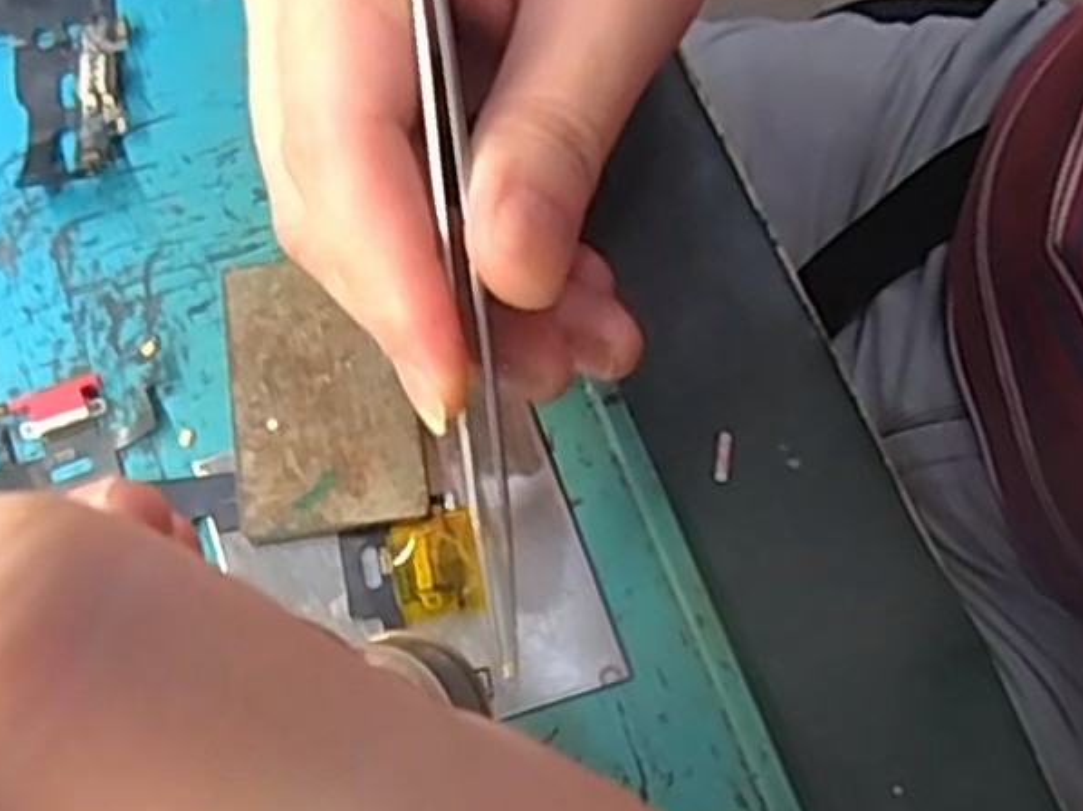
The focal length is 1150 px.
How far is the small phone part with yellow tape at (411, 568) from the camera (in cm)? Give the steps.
Opposite edges: (344, 587), (477, 555)
True span ≈ 2.6 cm
Span in pixels = √((477 − 344)² + (587 − 555)²) = 137 px
Distance = focal length × true span / span in pixels = 1150 × 2.6 / 137 = 21.8 cm
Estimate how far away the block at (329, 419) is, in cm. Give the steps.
Opposite edges: (286, 260), (286, 542)
True span ≈ 5.7 cm
Span in pixels = 542 − 260 = 282 px
Distance = focal length × true span / span in pixels = 1150 × 5.7 / 282 = 23.2 cm
